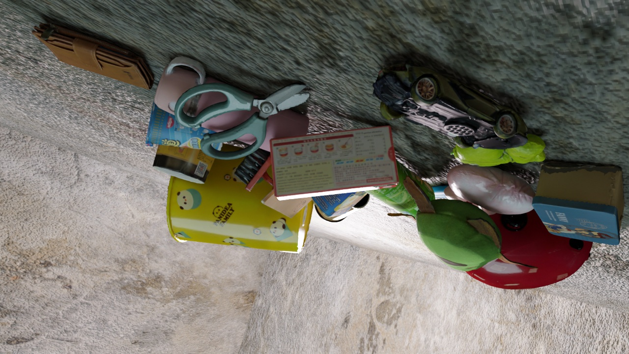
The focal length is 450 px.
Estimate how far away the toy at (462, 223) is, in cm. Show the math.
Edges: (404, 180), (509, 261)
Real size across the view ≈ 19.6 cm
Apparent size = √((509 − 404)² + (261 − 180)²) = 133 px
Distance from the camera = focal length × real size / apparent size = 450 × 19.6 / 133 = 66.3 cm
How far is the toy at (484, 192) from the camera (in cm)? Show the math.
Edges: (448, 184), (535, 194)
Real size across the view ≈ 12.5 cm
Apparent size = √((535 − 448)² + (194 − 184)²) = 88 px
Distance from the camera = focal length × real size / apparent size = 450 × 12.5 / 88 = 63.9 cm
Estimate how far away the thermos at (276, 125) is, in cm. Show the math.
Edges: (161, 76), (304, 134)
Real size across the view ≈ 20.5 cm
Apparent size = √((304 − 161)² + (134 − 76)²) = 154 px
Distance from the camera = focal length × real size / apparent size = 450 × 20.5 / 154 = 59.9 cm
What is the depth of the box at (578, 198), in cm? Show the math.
Edges: (532, 203), (623, 203)
Real size across the view ≈ 11.3 cm
Apparent size = 623 − 532 = 91 px
Distance from the camera = focal length × real size / apparent size = 450 × 11.3 / 91 = 55.9 cm
